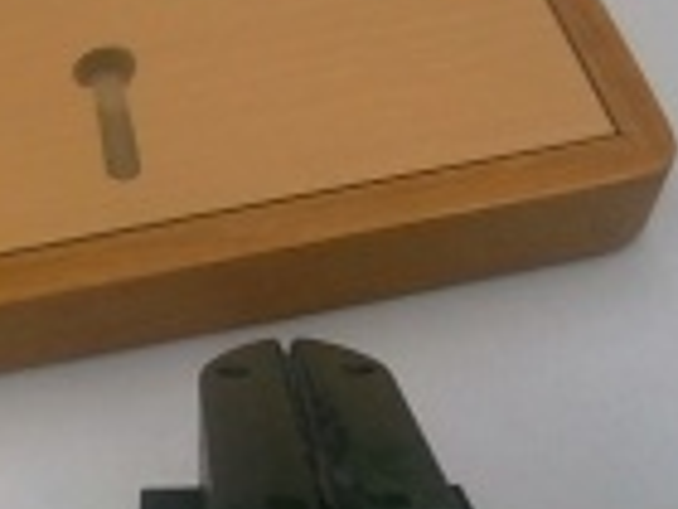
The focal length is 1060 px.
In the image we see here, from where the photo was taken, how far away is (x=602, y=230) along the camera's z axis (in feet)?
0.597

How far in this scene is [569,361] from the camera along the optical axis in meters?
0.177

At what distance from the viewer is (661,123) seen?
0.588 feet

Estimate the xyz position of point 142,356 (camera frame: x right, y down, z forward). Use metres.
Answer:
(-0.033, 0.017, 0.173)

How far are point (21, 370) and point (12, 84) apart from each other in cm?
5.1

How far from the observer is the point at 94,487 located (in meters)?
0.159

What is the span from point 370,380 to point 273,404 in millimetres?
11

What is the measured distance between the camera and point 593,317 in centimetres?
18.2

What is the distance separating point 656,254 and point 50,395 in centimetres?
10.6

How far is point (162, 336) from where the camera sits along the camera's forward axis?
0.172m

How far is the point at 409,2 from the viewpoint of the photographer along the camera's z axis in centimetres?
19.5

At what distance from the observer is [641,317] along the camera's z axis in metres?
0.183

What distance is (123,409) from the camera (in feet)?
0.550

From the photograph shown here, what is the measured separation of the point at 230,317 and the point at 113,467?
0.103 feet

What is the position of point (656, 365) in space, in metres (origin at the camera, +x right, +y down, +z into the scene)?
(0.050, 0.019, 0.177)

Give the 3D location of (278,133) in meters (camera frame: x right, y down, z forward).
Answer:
(-0.011, -0.020, 0.176)

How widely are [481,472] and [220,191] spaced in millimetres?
60
